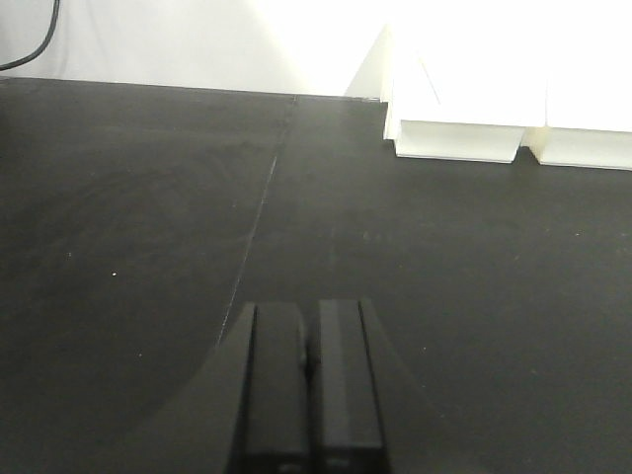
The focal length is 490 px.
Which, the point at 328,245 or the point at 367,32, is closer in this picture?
the point at 328,245

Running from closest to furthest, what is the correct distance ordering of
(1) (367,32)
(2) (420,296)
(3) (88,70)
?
(2) (420,296) → (1) (367,32) → (3) (88,70)

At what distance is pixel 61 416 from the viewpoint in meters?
0.267

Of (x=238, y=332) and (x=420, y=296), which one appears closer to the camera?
(x=238, y=332)

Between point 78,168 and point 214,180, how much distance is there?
0.469ft

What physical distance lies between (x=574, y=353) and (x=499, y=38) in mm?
483

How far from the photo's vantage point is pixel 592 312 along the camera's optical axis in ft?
1.161

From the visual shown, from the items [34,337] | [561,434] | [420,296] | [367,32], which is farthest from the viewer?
[367,32]

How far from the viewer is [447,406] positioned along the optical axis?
0.920 ft

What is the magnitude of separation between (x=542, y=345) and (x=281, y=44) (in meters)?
0.540

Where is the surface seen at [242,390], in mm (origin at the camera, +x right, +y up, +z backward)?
(-10, -29, -80)

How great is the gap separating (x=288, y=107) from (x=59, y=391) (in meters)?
0.481

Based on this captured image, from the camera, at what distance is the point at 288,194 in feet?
1.562

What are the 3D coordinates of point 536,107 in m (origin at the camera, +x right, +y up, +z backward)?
(0.240, 0.112, -0.511)

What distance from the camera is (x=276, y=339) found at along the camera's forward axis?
0.097 m

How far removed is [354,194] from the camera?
0.480 meters

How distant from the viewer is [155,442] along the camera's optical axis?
0.066m

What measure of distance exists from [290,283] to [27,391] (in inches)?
6.94

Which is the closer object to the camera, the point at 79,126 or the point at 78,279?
the point at 78,279

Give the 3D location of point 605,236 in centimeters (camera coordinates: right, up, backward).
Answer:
(26.6, -1.9, -43.7)

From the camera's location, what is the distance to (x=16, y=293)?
347 millimetres

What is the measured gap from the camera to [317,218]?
439 millimetres

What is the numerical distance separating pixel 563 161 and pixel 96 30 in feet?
2.117
